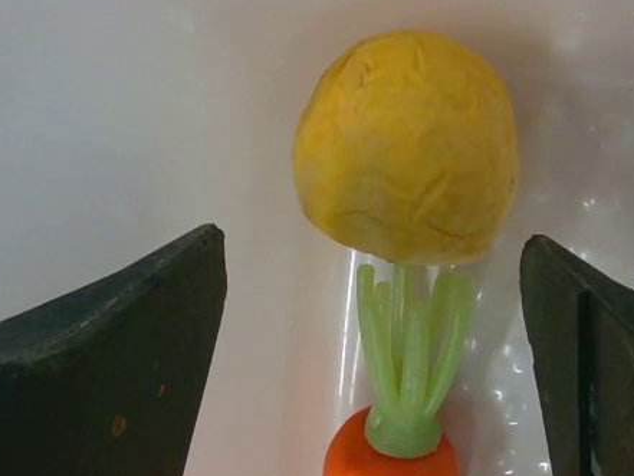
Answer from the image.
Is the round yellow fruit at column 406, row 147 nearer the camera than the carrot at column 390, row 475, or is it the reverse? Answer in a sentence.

Of the round yellow fruit at column 406, row 147 and the carrot at column 390, row 475, the camera is closer to the round yellow fruit.

